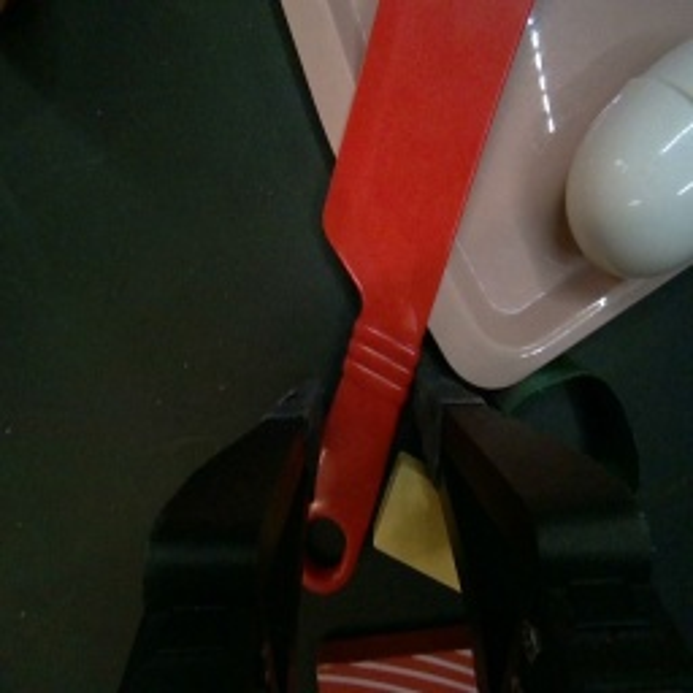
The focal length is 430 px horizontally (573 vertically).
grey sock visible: no
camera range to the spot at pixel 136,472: 15.6 cm
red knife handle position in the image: 364,407
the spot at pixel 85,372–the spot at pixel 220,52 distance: 9.7 cm
